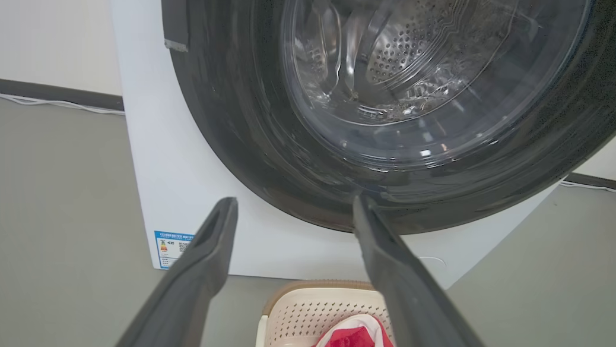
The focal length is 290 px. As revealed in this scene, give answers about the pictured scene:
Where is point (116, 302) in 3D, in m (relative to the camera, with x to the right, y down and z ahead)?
(-0.325, 0.219, 0.483)

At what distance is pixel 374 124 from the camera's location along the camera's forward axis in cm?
39.5

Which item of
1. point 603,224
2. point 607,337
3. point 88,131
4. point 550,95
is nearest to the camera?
point 550,95

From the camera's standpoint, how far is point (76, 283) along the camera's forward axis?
49.2 centimetres

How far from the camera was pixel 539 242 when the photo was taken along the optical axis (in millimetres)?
813

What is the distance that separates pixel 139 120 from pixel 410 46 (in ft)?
1.107

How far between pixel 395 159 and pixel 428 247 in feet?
0.758

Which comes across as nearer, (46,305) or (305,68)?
(305,68)

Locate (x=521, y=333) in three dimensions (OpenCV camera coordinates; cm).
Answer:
(43.4, 32.5, 59.8)

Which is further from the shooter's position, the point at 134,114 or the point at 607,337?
the point at 607,337

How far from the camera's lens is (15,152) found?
668 millimetres

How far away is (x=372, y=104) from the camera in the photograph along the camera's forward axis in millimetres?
385

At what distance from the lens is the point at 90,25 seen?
2.331ft

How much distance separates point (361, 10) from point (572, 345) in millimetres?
781

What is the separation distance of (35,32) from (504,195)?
1.115m

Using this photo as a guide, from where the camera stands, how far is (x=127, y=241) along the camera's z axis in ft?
1.871

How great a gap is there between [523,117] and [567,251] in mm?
710

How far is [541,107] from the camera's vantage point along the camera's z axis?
0.338 meters

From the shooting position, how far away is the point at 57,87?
0.819 metres

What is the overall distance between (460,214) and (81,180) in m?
0.776

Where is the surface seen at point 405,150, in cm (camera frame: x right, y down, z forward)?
(13.1, -3.1, 39.9)

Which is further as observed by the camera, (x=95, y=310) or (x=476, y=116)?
(x=95, y=310)

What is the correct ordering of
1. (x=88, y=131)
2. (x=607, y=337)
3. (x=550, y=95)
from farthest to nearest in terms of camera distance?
(x=88, y=131) → (x=607, y=337) → (x=550, y=95)
